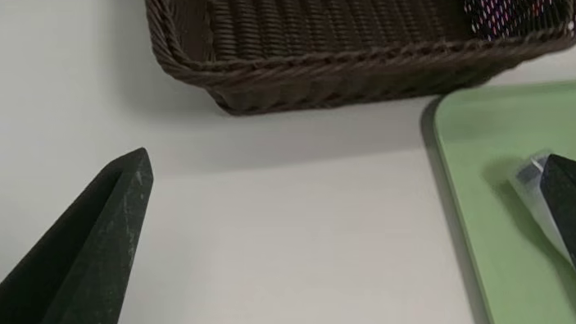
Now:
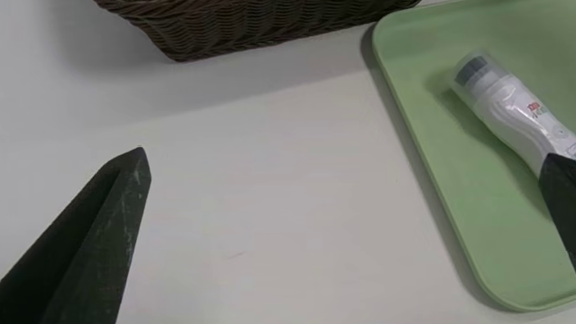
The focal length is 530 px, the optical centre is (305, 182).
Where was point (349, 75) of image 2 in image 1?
[405, 151]
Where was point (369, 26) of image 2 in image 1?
[432, 100]
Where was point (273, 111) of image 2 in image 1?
[323, 182]
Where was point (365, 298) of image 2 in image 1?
out of view
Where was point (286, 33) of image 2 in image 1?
[346, 100]
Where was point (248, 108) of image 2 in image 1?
[298, 176]
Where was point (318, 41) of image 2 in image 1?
[377, 110]
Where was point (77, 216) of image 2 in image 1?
on the gripper
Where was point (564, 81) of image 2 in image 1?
out of view
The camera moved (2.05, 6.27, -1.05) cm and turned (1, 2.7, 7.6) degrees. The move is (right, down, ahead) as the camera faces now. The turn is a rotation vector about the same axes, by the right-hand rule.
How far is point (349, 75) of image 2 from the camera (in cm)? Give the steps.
In image 1: (405, 151)
Lens distortion: small
Without the rotation = (405, 151) rotated by (-1, -2.7, -7.6) degrees = (375, 149)
Shift in y = 149 − 75 = 74 px
Pixels from centre = 149 − 182 = -33 px
Depth = (focal length × move down − pixels from centre × move ahead) / shift = (530 × 6.27 − (-33) × (-1.05)) / 74 = (3323.1 − 34.65) / 74 = 3288.45 / 74 = 44.4 cm
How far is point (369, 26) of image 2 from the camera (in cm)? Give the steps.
In image 1: (432, 100)
Lens distortion: small
Without the rotation = (432, 100) rotated by (-1, -2.7, -7.6) degrees = (394, 96)
Shift in y = 96 − 26 = 70 px
Pixels from centre = 96 − 182 = -86 px
Depth = (focal length × move down − pixels from centre × move ahead) / shift = (530 × 6.27 − (-86) × (-1.05)) / 70 = (3323.1 − 90.3) / 70 = 3232.8 / 70 = 46.2 cm
